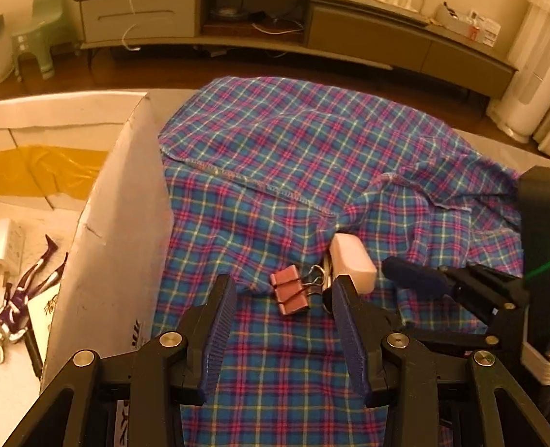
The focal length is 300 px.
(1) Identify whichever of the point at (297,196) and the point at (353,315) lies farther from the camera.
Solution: point at (297,196)
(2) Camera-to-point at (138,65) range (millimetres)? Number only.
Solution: 1274
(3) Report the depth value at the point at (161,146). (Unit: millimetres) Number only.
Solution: 268
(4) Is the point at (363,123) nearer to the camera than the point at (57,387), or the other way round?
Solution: point at (57,387)
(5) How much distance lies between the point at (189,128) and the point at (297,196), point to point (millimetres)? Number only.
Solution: 138
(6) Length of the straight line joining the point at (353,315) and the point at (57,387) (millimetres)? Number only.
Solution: 92
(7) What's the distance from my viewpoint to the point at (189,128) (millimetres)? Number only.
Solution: 295
